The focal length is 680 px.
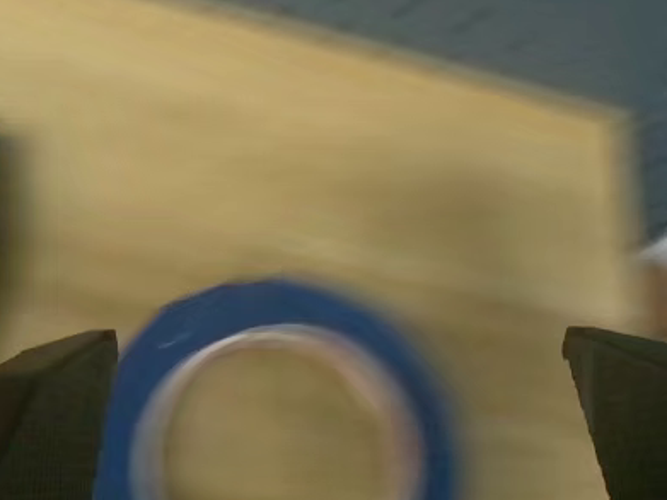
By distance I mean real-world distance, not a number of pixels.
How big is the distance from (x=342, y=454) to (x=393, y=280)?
0.208 feet

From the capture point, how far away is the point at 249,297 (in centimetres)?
21.3

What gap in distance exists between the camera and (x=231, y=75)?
253 mm

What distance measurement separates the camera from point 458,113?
0.916 ft

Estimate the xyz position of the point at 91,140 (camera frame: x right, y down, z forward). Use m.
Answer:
(-0.081, -0.037, 0.222)

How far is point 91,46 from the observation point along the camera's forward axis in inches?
9.42

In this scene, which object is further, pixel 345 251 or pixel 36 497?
pixel 345 251

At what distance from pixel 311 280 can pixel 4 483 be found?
166 millimetres

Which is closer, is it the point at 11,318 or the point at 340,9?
the point at 11,318

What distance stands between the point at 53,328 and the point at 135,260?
33mm

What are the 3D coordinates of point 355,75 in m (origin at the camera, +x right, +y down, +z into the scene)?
(0.008, -0.068, 0.271)

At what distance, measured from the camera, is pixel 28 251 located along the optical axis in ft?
0.649

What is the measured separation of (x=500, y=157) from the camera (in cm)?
27.6

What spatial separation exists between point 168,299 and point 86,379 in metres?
0.123

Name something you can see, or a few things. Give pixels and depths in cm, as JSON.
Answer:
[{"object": "tape", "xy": [273, 473], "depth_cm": 19.3}]

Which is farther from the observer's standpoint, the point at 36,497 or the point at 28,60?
the point at 28,60

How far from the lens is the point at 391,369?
0.715 ft

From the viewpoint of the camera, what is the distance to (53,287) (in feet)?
0.642
